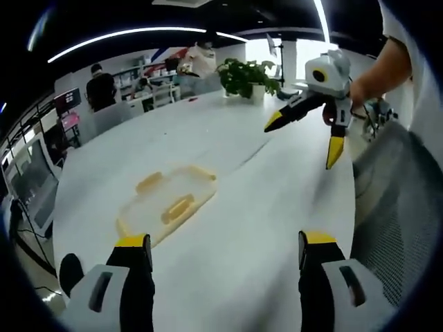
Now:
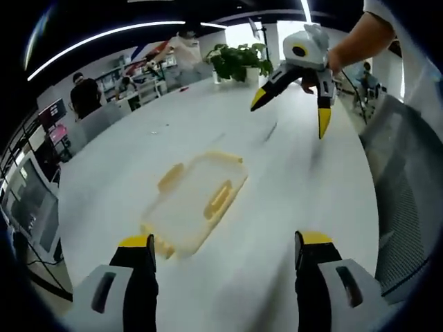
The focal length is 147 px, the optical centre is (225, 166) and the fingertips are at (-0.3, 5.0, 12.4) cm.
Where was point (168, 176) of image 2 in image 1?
[146, 182]
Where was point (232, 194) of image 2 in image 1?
[193, 206]
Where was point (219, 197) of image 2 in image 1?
[177, 207]
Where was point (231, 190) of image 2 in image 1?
[192, 203]
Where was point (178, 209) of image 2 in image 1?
[148, 212]
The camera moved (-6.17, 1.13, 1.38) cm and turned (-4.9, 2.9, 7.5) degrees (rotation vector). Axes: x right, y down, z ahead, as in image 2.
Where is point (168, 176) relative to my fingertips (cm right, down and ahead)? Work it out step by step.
Same point in image 1: (146, 182)
Lens distortion: too large to triangulate
Depth by eye ≈ 22.0 cm
Right of the camera ≈ -9.0 cm
Down from the camera ≈ 1.6 cm
From the fingertips = (right, down, depth) − fingertips = (-9.0, 1.6, 22.0) − (-0.3, 5.0, 12.4) = (-8.7, -3.4, 9.6) cm
Would the fingertips close on that exact spot? no
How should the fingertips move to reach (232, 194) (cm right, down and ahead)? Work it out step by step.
Same point in image 1: (193, 206)
Lens distortion: small
Corrected for the turn = (193, 206) rotated by (4.9, -2.9, -7.5) degrees = (191, 197)
Disparity in x = 191 − 232 = -41 px
Pixels from centre = 191 − 225 = -34 px
Depth = (focal length × move right − pixels from centre × move ahead) / disparity = (147 × (-6.17) − (-34) × 1.38) / (-41) = (-906.99 − (-46.92)) / (-41) = -860.07 / (-41) = 21.0 cm
Right of the camera = (x − centre x) × depth / focal length = (232 − 225) × 21.0 / 147 = 1.0 cm
Down from the camera = (y − centre y) × depth / focal length = (194 − 166) × 21.0 / 147 = 4.0 cm
From the fingertips = (right, down, depth) − fingertips = (1.0, 4.0, 21.0) − (-0.3, 5.0, 12.4) = (1.3, -1.0, 8.6) cm
Would the fingertips close on that exact spot? no
